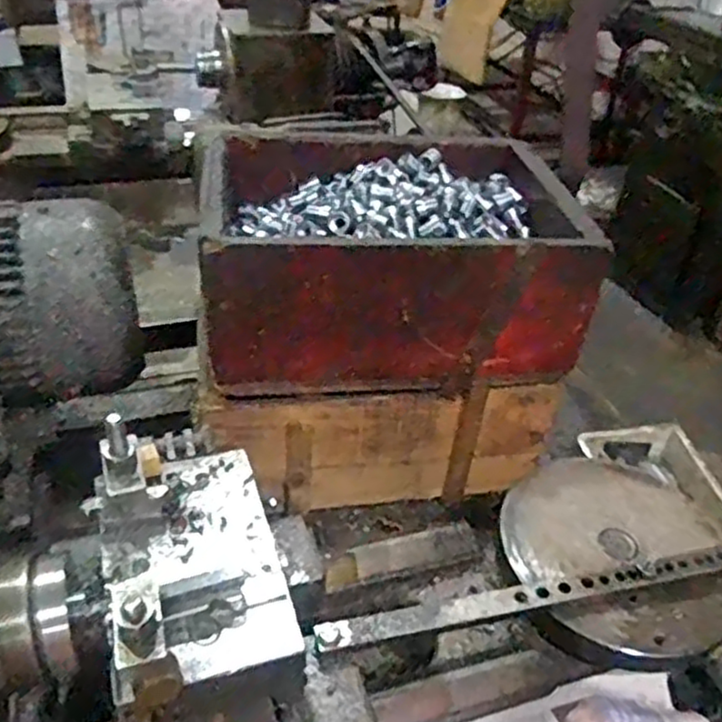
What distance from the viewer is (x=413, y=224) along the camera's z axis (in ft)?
2.307

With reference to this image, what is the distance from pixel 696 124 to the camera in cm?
225.9

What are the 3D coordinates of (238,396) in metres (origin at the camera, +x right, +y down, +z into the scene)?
(-0.111, 0.033, 0.662)

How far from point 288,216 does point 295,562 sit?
0.331 meters

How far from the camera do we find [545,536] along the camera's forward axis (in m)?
0.592

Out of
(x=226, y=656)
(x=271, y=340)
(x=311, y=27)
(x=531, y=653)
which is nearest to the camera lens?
(x=226, y=656)

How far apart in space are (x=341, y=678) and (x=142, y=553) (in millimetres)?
158

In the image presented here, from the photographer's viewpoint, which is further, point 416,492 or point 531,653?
point 416,492

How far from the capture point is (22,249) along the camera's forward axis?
2.094 ft

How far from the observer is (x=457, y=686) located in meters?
0.505

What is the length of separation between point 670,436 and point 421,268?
1.411ft

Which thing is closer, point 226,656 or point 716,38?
point 226,656

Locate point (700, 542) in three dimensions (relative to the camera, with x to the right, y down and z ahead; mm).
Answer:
(282, 151, 604)

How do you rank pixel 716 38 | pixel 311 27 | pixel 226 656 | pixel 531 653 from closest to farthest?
pixel 226 656 < pixel 531 653 < pixel 311 27 < pixel 716 38

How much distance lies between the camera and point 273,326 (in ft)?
2.052

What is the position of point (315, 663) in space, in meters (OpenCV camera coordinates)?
(-0.031, 0.206, 0.494)

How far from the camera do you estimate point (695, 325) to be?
2404mm

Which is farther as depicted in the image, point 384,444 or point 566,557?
point 384,444

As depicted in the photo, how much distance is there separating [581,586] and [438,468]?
0.828 feet

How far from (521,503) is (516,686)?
0.493 ft

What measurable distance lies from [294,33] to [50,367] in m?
0.821

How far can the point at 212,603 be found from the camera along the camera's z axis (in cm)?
45.0

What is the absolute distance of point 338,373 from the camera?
666 millimetres
